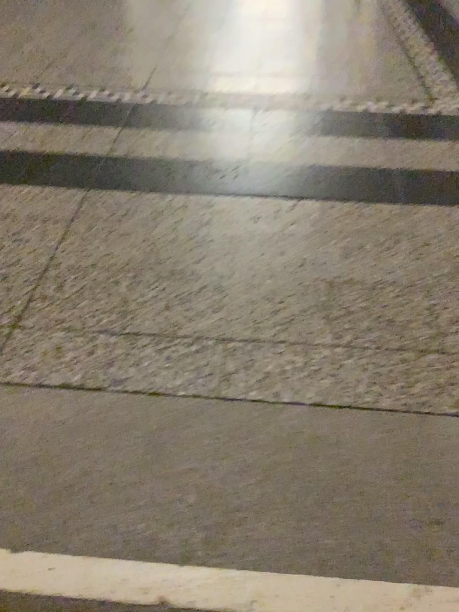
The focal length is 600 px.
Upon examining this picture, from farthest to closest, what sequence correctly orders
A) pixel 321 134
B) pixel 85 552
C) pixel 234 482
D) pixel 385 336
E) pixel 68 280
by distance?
pixel 321 134
pixel 68 280
pixel 385 336
pixel 234 482
pixel 85 552

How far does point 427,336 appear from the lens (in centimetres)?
111

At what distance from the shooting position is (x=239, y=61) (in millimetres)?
2482

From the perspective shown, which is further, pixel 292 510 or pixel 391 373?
pixel 391 373

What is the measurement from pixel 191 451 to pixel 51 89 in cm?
175

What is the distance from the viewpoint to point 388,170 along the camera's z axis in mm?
1674

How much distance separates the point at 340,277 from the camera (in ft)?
4.17

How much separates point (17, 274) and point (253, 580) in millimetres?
840

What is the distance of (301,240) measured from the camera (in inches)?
54.8

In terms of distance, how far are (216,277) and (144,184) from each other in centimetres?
48

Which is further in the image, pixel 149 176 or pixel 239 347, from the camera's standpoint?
pixel 149 176

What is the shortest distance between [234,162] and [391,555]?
1194mm

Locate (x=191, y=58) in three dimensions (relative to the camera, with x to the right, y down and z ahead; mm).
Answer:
(-157, -1035, 2510)

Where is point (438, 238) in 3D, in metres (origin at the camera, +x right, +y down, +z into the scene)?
(0.49, -0.16, 1.41)

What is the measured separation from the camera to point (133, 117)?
1986 millimetres

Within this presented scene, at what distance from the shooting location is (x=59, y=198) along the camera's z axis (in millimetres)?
1528

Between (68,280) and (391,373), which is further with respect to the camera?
(68,280)

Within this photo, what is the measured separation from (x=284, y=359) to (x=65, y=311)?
1.45 feet

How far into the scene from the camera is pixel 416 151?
70.1 inches

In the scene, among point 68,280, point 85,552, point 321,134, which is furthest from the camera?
point 321,134

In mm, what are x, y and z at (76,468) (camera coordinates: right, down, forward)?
(-223, 238, 869)

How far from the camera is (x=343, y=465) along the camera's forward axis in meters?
0.89

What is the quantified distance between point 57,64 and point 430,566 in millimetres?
2344
